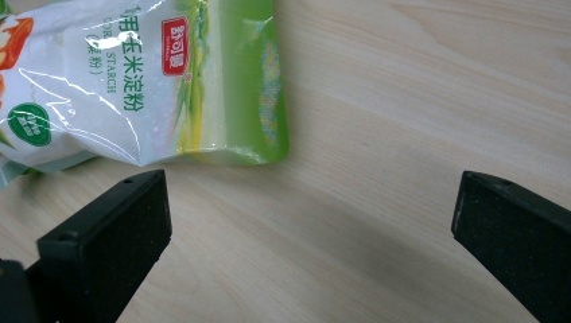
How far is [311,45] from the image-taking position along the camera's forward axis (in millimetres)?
185

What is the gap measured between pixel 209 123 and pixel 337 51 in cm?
9.0

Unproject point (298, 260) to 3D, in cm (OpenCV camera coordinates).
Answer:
(0.7, 5.1, 15.1)

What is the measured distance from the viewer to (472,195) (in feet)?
0.274

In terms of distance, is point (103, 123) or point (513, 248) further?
point (103, 123)

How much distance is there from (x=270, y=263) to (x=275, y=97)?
88 millimetres

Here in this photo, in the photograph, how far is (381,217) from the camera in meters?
0.147

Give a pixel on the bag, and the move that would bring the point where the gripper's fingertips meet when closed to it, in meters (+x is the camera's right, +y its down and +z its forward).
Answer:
(147, 81), offset (-0.090, -0.056, 0.060)

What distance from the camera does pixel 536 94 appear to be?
0.144m

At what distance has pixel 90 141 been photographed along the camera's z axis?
6.46 inches

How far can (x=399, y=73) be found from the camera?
165mm

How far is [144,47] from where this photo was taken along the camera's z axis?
174mm

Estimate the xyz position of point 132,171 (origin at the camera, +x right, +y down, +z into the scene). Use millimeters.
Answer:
(-101, 6, 194)

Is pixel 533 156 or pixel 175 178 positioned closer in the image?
pixel 533 156

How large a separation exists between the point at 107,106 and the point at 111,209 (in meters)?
0.124

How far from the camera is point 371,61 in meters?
0.172

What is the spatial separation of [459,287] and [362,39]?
0.467 feet

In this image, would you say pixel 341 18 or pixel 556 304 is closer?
pixel 556 304
